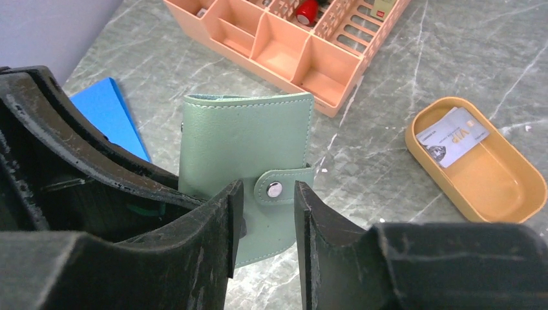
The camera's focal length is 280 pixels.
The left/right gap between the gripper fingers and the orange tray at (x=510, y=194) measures 34 cm to the right.
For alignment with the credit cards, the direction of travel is right.
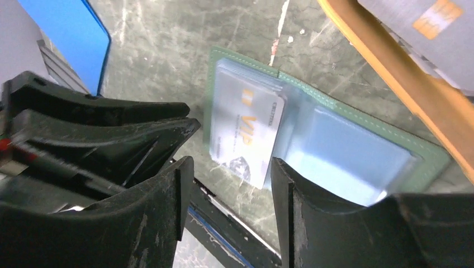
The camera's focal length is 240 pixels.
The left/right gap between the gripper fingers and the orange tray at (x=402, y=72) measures 7 cm to the right.
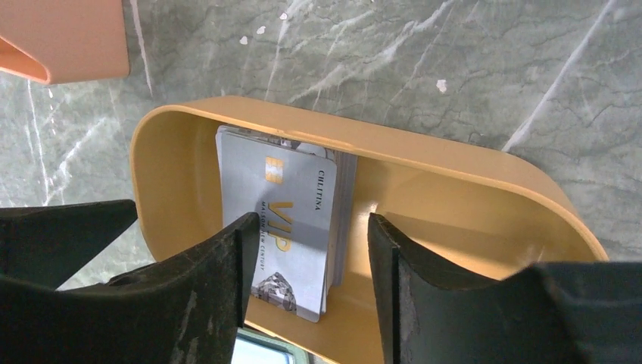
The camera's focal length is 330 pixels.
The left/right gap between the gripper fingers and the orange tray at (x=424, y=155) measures 4 cm to the right.
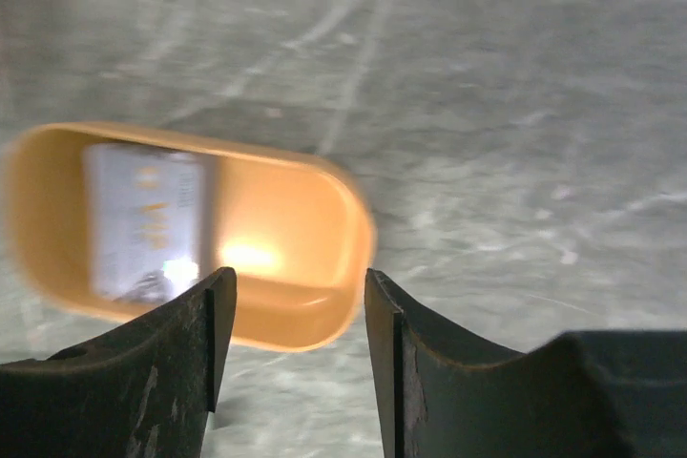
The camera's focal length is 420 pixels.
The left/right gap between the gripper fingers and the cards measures 9 cm to the left.
